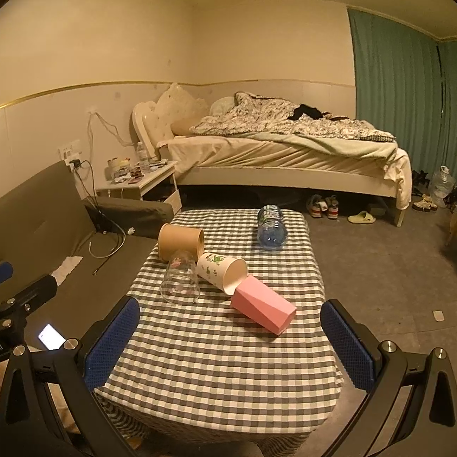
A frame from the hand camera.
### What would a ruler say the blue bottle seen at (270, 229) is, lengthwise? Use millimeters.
115 mm

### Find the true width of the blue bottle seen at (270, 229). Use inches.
2.6 in

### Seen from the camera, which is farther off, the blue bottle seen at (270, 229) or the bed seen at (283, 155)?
the bed

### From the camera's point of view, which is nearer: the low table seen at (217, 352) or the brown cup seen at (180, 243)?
the low table

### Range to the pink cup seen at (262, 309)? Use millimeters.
315 mm

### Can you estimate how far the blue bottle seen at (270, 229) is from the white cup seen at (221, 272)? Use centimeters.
17.2 cm

